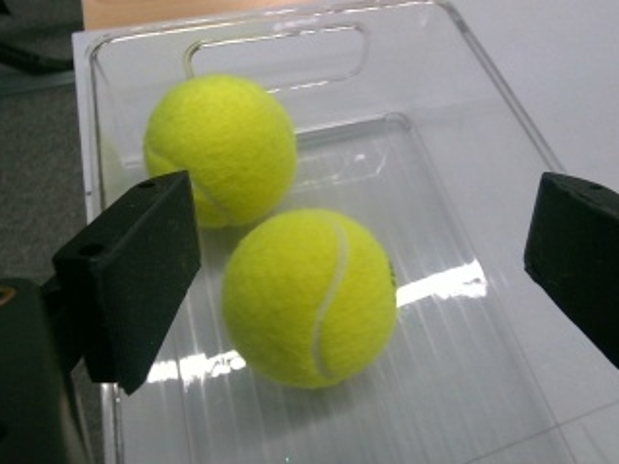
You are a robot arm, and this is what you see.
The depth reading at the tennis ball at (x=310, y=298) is 13cm.
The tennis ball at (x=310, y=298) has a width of 6cm.
